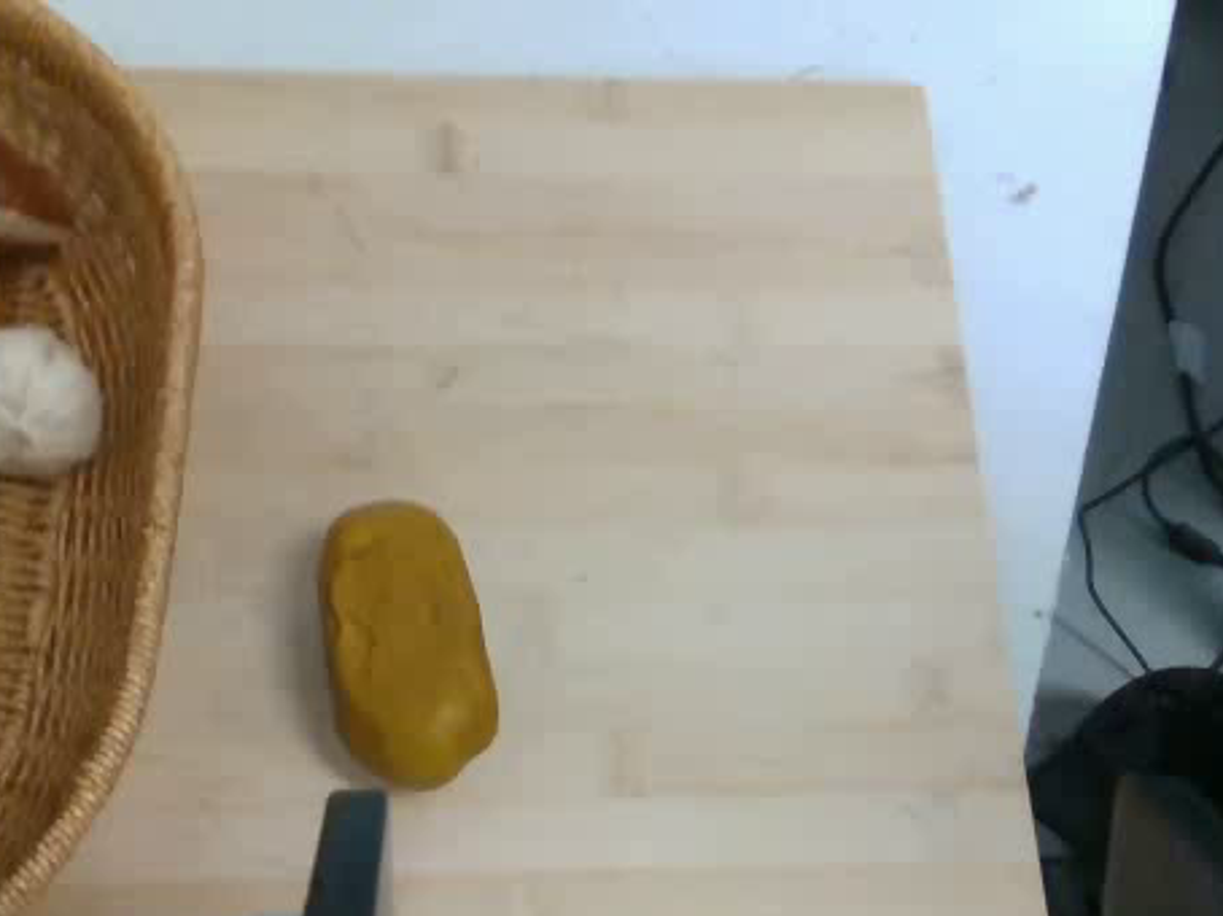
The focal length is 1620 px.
1. Is the breadth of the potato smaller than 4 inches?
Yes
2. Quick question, how long is the potato? Answer in a sentence.
Along its longest axis, the potato measures 3.6 inches.
3. Where along the depth axis is the basket, counting from the camera? Answer in a sentence.
The range from the camera to the basket is 20.9 inches.
4. Do you think the potato or the board is closer to the camera? Answer in a sentence.
Looking at the potato and the board, the camera sits closer to the potato.
